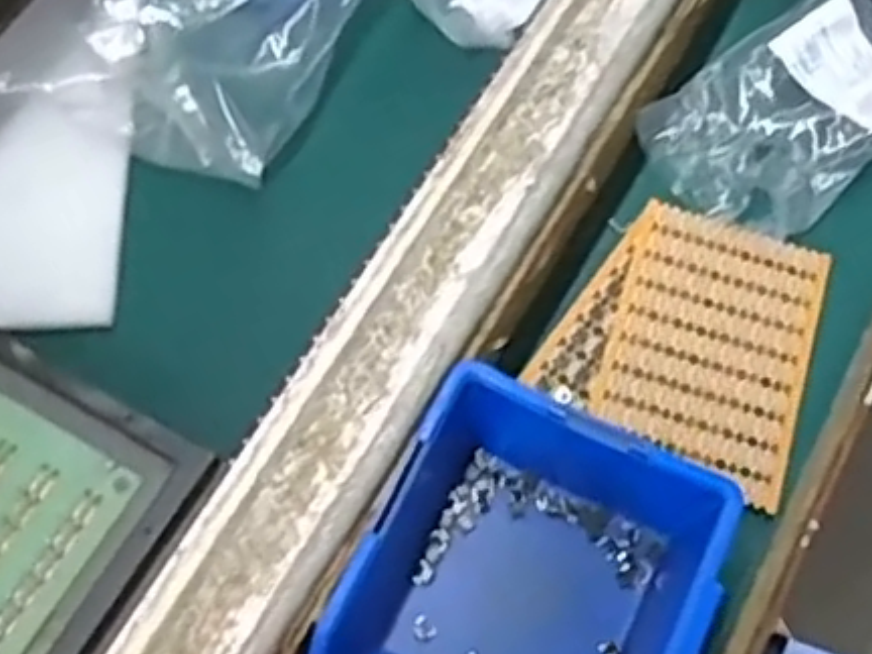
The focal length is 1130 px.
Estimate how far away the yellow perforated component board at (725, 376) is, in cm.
49.9
